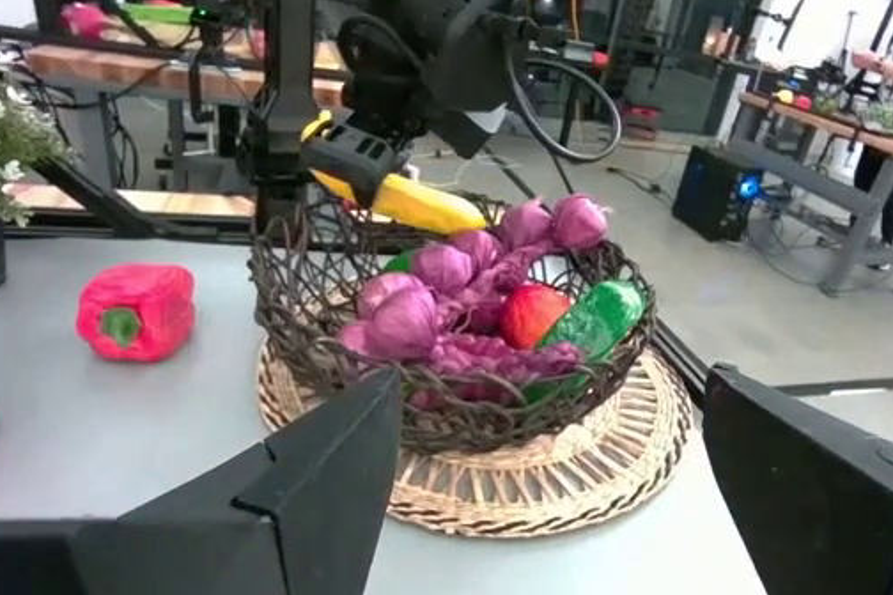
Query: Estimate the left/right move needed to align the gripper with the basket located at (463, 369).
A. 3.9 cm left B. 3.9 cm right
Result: A. 3.9 cm left
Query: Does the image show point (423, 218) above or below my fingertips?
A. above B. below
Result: A. above
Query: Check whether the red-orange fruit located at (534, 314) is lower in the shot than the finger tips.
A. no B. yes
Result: A. no
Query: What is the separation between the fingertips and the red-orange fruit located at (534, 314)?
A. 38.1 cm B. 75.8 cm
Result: A. 38.1 cm
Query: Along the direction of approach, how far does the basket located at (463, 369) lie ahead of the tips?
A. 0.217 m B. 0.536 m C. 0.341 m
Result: A. 0.217 m
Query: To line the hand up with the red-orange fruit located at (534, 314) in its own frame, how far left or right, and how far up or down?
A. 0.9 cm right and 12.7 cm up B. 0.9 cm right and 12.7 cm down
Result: B. 0.9 cm right and 12.7 cm down
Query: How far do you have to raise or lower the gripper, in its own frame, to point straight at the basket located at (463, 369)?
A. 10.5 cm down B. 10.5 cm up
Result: A. 10.5 cm down
